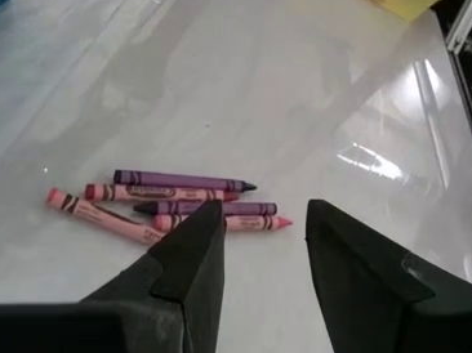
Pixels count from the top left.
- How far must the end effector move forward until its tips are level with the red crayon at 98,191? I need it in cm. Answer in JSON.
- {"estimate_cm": 10.1}
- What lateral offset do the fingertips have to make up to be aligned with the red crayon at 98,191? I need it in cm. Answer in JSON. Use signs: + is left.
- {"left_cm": 7.8}
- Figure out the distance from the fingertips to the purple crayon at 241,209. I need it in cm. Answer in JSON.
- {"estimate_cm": 14.7}
